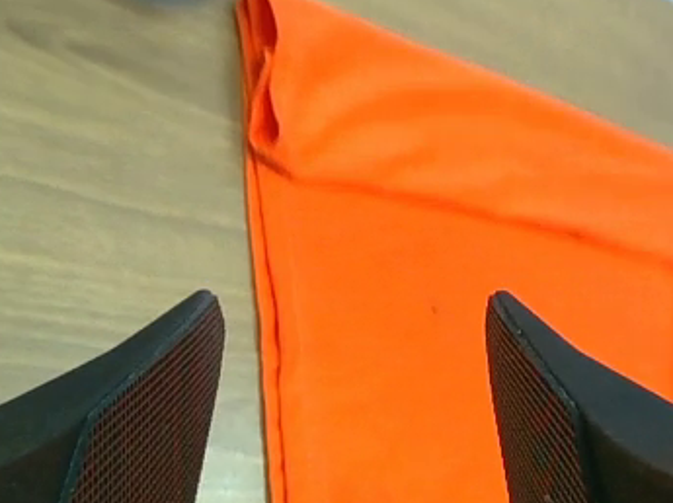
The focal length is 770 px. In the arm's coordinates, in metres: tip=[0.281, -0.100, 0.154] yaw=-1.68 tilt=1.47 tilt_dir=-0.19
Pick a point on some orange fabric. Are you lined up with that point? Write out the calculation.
Orange fabric: pixel (418, 186)
Spot straight below the gripper: (85, 452)
Offset right in the picture ≈ 0.141 m
Offset up in the picture ≈ 0.160 m
Picture right, in the arm's axes = (cos(yaw), sin(yaw)) = (cos(-1.68), sin(-1.68)) = (-0.109, -0.994)
Picture up, in the arm's axes = (-sin(yaw), cos(yaw)) = (0.994, -0.109)
Move = offset right × picture right + offset up × picture up = 0.141 × (-0.109, -0.994) + 0.160 × (0.994, -0.109) = (0.144, -0.158) m
Goal = tip + move = (0.281, -0.100) + (0.144, -0.158) = (0.425, -0.258) m
Distance to move = √(0.144² + (-0.158)²) = 0.214 m
Lined up (within 0.02 m)? 0.214 ≥ 0.02, so no
